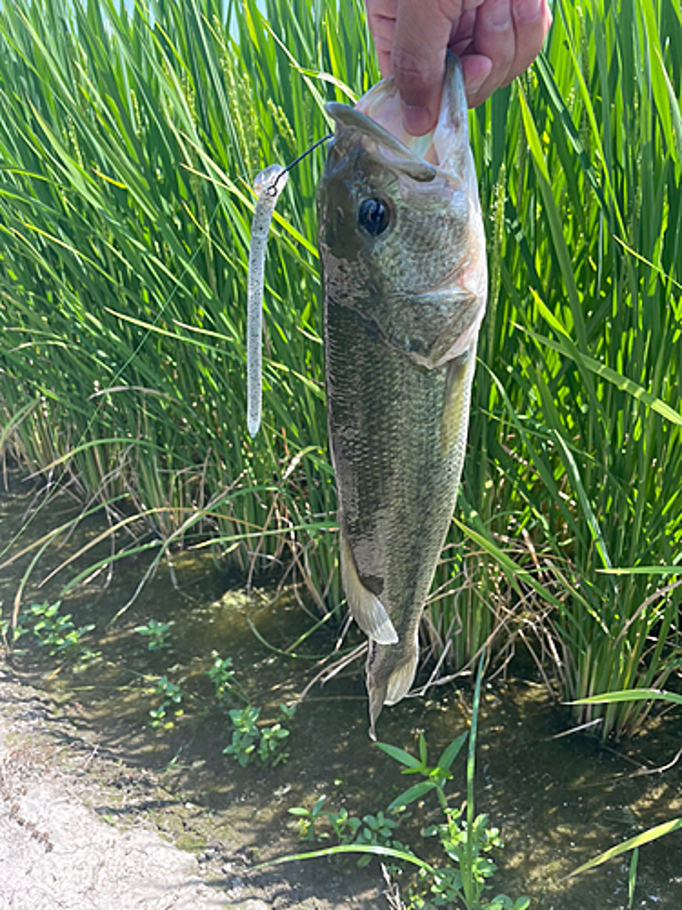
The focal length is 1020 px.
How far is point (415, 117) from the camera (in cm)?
42.6
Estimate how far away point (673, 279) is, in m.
0.580
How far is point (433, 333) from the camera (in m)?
0.429
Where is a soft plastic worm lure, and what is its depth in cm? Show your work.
Pixel: (257, 281)
Edges: (250, 430), (275, 164)
Size in pixels = √((275 − 250)² + (430 − 164)²) = 267 px
Physical size ≈ 11.3 cm
Distance = focal length × physical size / size in pixels = 1020 × 11.3 / 267 = 43.2 cm
